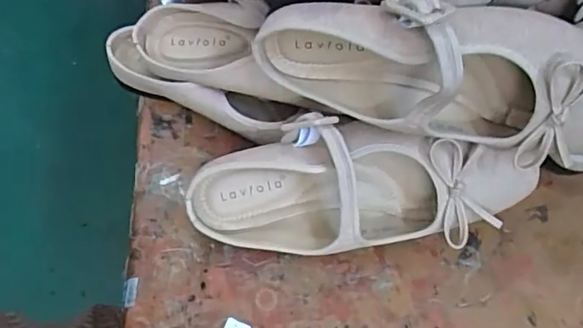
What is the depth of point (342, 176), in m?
0.321
